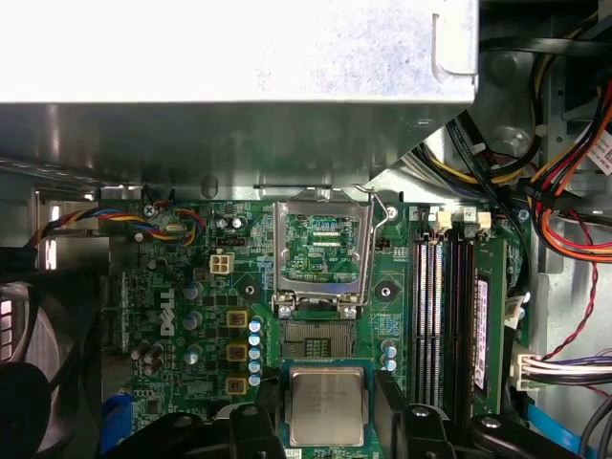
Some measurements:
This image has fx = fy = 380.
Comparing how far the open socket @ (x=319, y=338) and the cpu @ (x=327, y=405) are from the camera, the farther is the open socket.
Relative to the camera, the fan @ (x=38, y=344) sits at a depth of 6 inches.
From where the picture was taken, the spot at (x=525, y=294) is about 8 inches away.
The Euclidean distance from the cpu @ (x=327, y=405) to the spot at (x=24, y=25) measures 6 inches.
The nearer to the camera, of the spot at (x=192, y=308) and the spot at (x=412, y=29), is the spot at (x=412, y=29).
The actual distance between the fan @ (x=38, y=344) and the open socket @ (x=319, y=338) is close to 5 inches.
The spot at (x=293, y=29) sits 3 inches from the camera.
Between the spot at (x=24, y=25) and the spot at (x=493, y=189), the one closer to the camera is the spot at (x=24, y=25).
